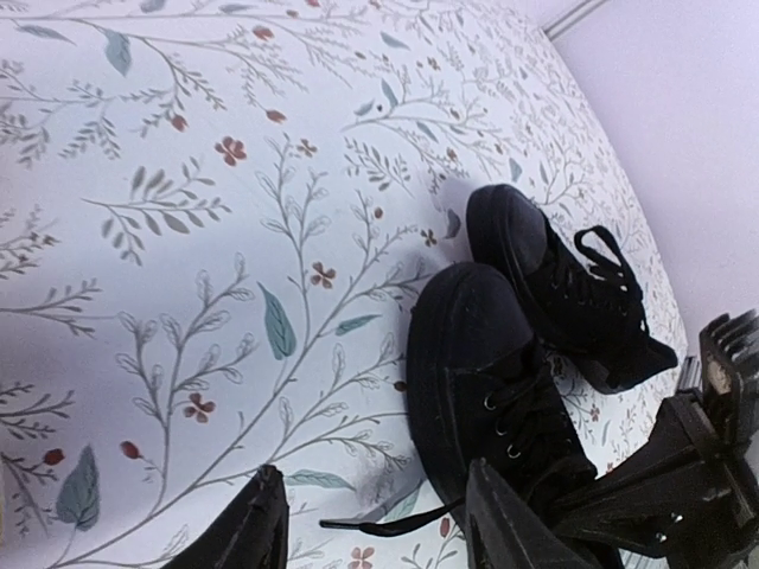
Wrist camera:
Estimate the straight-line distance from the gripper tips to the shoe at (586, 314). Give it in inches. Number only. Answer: 8.8
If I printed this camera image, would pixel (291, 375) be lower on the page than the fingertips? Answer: no
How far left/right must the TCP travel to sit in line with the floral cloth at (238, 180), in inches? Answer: left 2.7
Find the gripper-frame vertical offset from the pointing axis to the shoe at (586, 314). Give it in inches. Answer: down 1.9
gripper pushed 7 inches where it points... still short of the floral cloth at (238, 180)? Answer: no
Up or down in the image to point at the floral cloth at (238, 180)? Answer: up
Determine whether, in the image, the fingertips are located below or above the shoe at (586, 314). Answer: below
